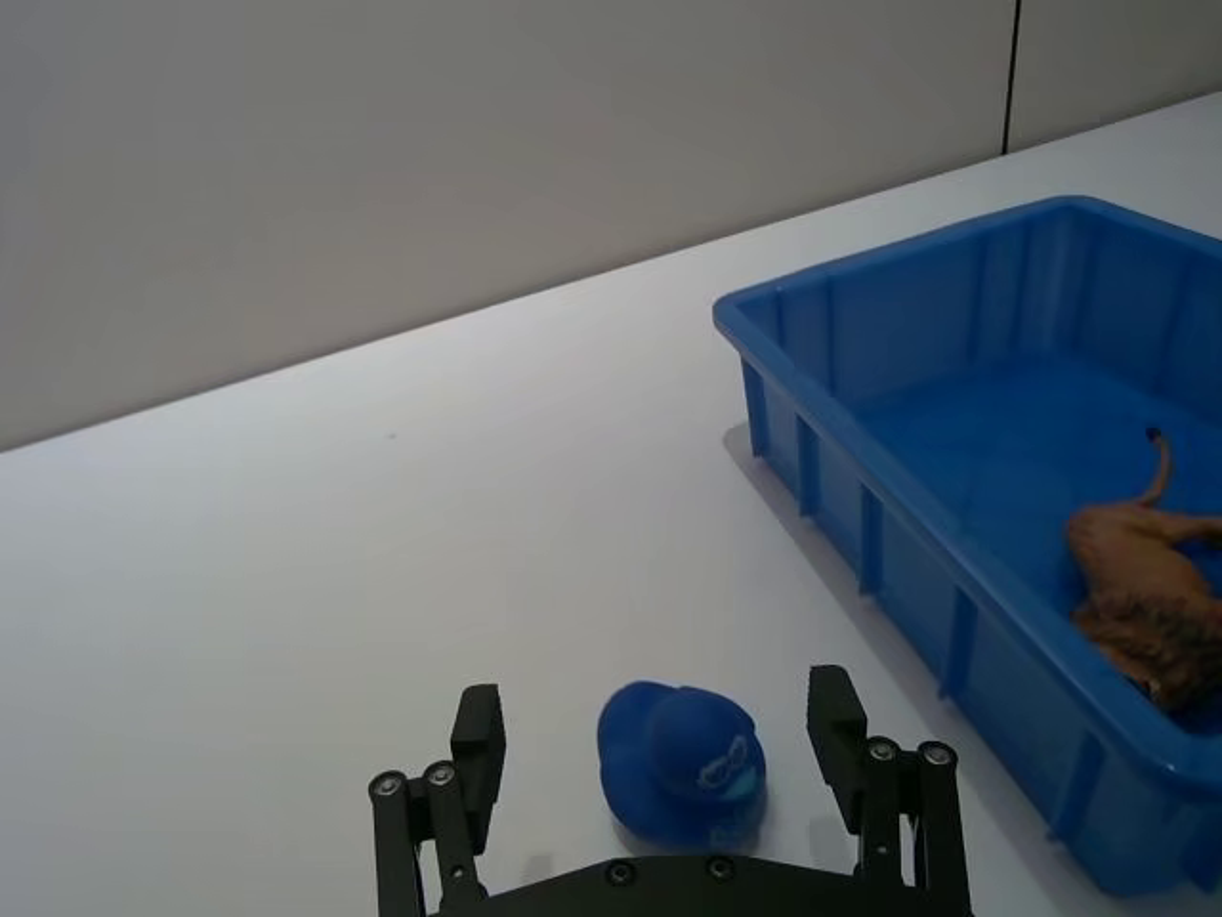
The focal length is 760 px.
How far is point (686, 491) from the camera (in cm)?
31.8
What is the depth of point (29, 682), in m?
0.286
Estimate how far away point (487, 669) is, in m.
0.257
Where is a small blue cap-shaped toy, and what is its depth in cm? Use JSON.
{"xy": [682, 767], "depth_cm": 18.0}
